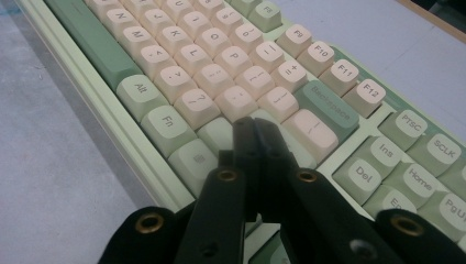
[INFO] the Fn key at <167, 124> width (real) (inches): 0.7
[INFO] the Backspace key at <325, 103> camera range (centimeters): 12.9
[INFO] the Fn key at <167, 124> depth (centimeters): 10.9
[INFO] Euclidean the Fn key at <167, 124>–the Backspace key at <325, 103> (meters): 0.083
